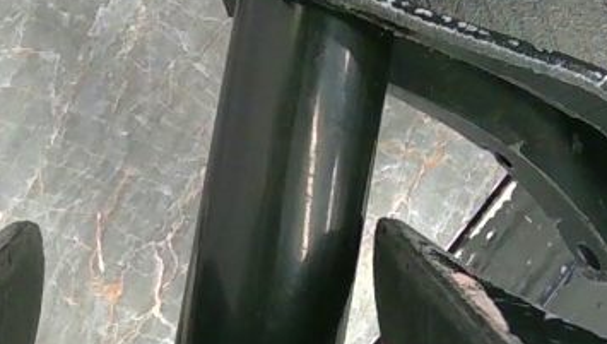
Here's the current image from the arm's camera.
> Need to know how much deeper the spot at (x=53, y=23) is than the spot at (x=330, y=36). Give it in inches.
11.2 inches.
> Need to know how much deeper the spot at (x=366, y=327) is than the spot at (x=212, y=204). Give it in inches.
12.0 inches.
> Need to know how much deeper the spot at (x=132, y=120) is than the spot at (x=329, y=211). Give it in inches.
11.4 inches.
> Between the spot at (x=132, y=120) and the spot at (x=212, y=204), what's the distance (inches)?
11.9 inches.
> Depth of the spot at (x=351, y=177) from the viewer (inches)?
5.5 inches.
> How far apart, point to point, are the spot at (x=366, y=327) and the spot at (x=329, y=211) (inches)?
12.6 inches.
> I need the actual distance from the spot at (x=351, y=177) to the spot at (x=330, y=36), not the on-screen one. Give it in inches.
1.0 inches.
